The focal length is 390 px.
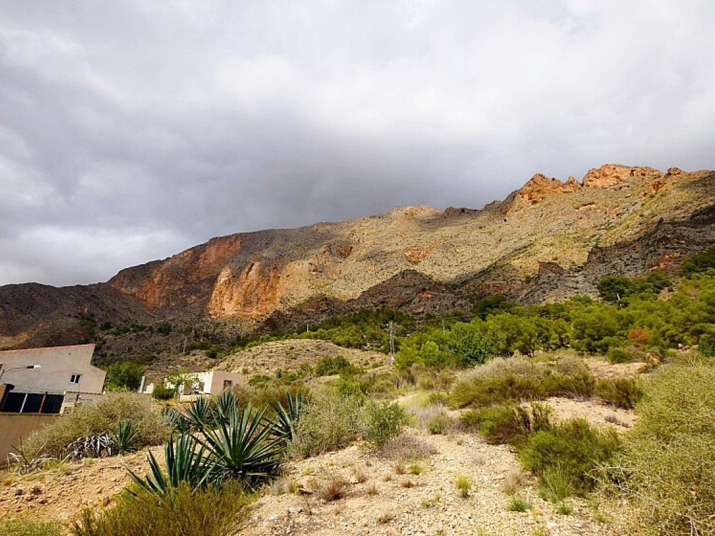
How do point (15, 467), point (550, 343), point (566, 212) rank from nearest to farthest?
point (15, 467), point (550, 343), point (566, 212)

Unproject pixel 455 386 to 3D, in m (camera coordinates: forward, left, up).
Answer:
(14.43, -3.69, -4.48)

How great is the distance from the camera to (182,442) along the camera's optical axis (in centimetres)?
691

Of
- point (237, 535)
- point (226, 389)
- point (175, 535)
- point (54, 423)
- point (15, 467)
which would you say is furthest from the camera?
point (226, 389)

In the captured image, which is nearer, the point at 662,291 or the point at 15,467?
the point at 15,467

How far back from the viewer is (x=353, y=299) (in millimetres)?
74610

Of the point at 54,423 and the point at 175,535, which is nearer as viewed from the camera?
the point at 175,535

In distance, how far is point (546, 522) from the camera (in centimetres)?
472

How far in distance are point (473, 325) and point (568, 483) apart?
85.5 feet

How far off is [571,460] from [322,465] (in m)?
4.77

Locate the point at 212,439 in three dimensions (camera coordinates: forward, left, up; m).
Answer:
(8.12, 3.01, -3.58)

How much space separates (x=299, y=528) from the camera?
17.3 ft

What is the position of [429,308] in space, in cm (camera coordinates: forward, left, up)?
(5889, -1101, -628)

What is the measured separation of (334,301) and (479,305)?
3198cm

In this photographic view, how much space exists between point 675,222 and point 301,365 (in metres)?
48.0

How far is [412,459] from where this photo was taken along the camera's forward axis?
788 cm

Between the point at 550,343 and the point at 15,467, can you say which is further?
the point at 550,343

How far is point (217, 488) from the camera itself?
21.7 ft

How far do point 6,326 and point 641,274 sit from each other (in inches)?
4110

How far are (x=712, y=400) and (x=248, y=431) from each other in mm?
7996

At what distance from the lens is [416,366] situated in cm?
2586

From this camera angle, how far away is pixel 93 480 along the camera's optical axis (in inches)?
386

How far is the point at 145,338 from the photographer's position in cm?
7131
